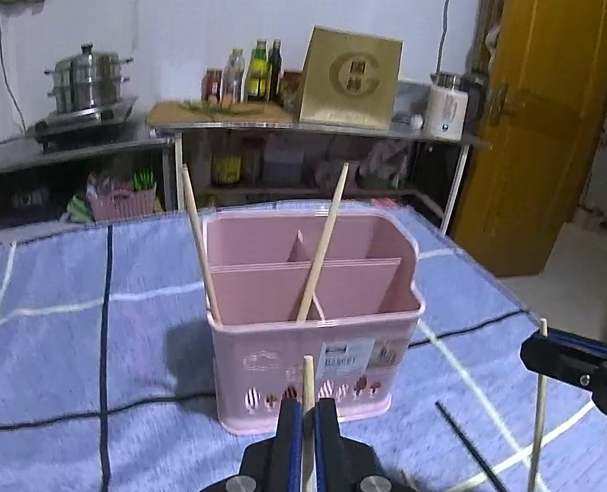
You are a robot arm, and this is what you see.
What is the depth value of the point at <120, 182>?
About 111.2 cm.
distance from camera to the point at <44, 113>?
About 125.9 cm.
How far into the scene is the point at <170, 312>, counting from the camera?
About 38.6 cm.
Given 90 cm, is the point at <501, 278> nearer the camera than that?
No.
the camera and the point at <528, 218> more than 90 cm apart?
Yes.
